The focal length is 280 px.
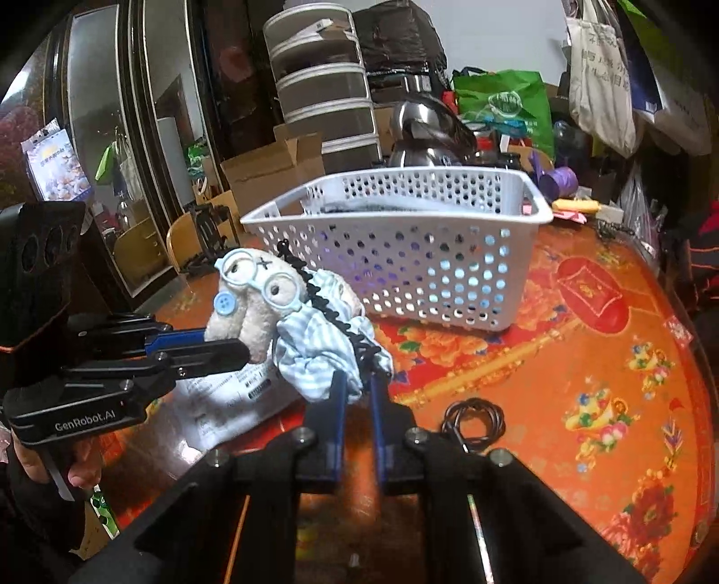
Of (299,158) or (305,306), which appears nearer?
(305,306)

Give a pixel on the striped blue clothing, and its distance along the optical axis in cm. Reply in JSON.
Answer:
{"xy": [324, 351], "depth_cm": 12.3}

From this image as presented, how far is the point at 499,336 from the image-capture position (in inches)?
9.46

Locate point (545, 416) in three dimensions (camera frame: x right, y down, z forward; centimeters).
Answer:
(14.6, 8.3, 16.5)

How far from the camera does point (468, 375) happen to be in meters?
0.22

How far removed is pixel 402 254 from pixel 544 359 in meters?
0.16

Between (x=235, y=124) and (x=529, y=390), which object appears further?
(x=235, y=124)

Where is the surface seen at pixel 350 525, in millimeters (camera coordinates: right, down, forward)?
(-4, 140, 137)

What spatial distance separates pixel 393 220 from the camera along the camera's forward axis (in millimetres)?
196

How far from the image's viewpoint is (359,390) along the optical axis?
0.12 meters

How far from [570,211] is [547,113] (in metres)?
0.68

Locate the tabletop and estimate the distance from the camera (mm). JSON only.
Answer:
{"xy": [562, 360], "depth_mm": 198}

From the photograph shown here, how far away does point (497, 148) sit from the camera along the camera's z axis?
489 millimetres

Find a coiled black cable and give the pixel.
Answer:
(472, 416)

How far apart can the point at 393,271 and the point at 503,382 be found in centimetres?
13.4

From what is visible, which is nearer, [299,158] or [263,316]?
[263,316]

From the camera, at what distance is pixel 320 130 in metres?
0.56

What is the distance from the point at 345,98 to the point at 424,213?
544mm

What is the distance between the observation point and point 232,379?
22.6 centimetres

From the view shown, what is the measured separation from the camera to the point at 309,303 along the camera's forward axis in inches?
5.56

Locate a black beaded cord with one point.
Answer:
(330,315)
